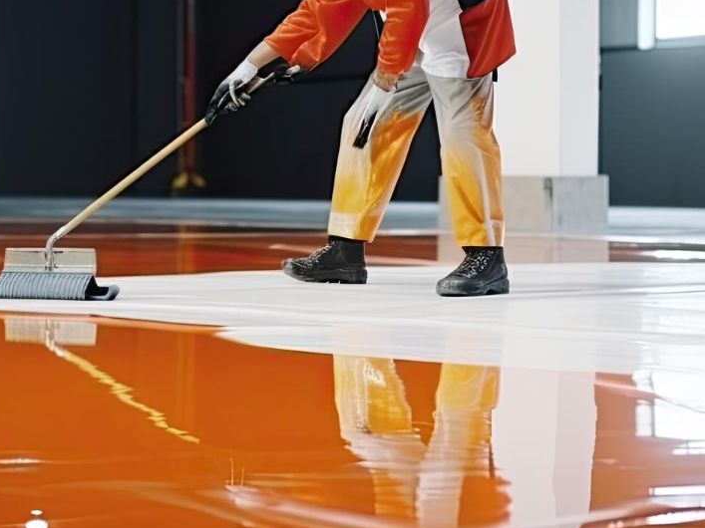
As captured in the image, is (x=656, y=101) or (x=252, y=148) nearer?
(x=656, y=101)

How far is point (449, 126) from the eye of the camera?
4310mm

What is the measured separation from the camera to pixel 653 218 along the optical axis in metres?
12.8

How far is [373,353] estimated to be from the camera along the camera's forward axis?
2982 millimetres

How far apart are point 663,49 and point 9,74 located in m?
11.7

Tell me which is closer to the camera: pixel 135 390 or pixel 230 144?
pixel 135 390

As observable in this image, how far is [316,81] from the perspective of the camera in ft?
74.5

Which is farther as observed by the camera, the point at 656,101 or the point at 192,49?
the point at 192,49

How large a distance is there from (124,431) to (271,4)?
21.7 m

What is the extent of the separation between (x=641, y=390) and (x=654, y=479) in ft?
2.51

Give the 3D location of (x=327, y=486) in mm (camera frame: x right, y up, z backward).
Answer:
(-27, -239, -1702)

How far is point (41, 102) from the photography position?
2599cm

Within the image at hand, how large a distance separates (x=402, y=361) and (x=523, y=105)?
6.87 metres

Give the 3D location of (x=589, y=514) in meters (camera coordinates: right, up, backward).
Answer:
(0.23, -0.25, -1.58)

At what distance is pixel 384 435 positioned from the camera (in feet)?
6.74

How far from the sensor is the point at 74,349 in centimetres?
298

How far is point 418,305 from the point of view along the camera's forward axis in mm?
4023

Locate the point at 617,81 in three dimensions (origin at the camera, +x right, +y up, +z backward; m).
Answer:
(3.19, 2.21, -19.18)

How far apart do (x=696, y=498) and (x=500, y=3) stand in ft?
9.49

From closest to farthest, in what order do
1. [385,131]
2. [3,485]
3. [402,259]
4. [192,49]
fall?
[3,485], [385,131], [402,259], [192,49]

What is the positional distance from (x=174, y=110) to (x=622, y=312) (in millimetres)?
21908

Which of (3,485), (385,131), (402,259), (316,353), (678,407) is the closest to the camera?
(3,485)

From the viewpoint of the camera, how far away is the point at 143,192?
26.2 metres
